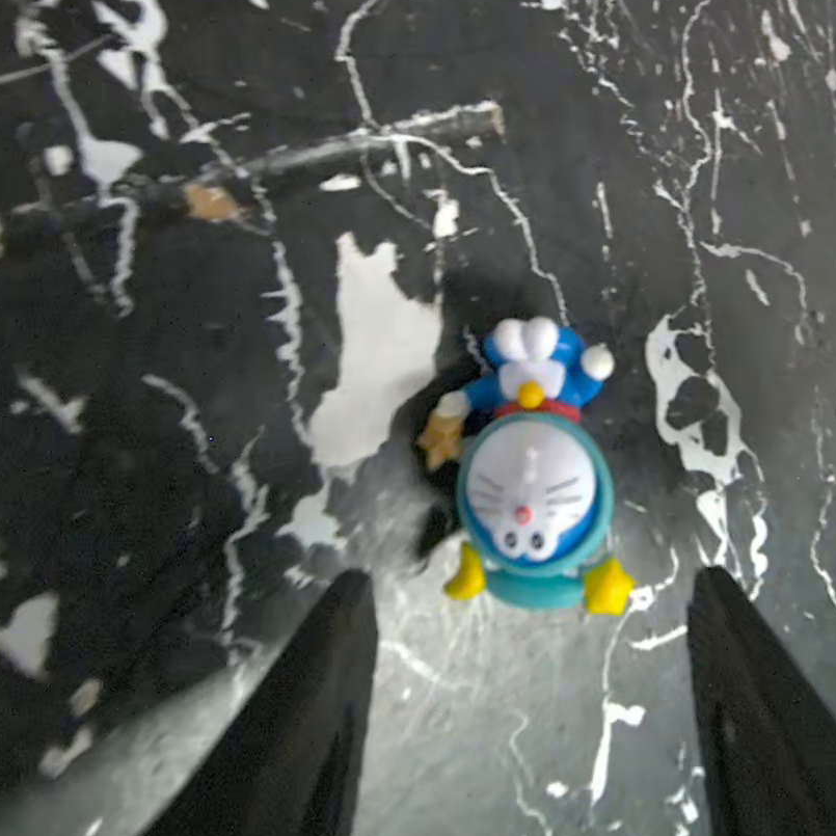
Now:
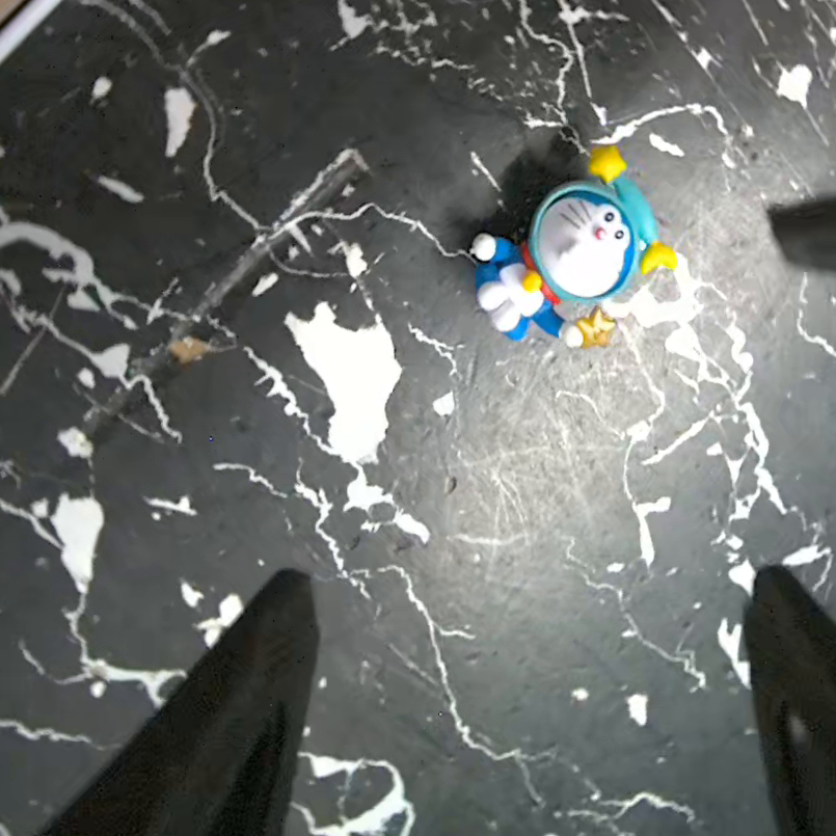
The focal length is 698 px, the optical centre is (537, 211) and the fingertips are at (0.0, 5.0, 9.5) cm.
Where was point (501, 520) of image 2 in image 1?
[456, 649]
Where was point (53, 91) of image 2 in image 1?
out of view
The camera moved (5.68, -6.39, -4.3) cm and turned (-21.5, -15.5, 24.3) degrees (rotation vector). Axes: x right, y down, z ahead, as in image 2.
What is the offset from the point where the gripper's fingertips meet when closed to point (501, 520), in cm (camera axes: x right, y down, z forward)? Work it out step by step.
In image 1: (456, 649)
Lens distortion: small
With the camera's turn undone = (456, 649) rotated by (21.5, 15.5, -24.3) degrees = (758, 313)
Parallax in x = 758 - 501 = 257 px
Pixels from centre = 758 - 537 = 221 px
Depth = (focal length * move right - pixels from centre * move ahead) / parallax = (698 * 5.68 - 221 * (-4.3)) / 257 = (3964.64 - (-950.3)) / 257 = 4914.94 / 257 = 19.1 cm
Right of the camera ≈ -1.0 cm
Down from the camera ≈ 7.9 cm
From the fingertips = (right, down, depth) - fingertips = (-1.0, 7.9, 19.1) - (0.0, 5.0, 9.5) = (-1.0, 2.9, 9.6) cm
Between the fingers? no
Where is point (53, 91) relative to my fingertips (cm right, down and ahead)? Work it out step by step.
In image 1: out of view, so can't triangulate
Depth by eye ≈ 16.2 cm
Right of the camera ≈ -11.2 cm
Down from the camera ≈ -2.6 cm
From the fingertips = (right, down, depth) - fingertips = (-11.2, -2.6, 16.2) - (0.0, 5.0, 9.5) = (-11.2, -7.6, 6.7) cm
Between the fingers? no
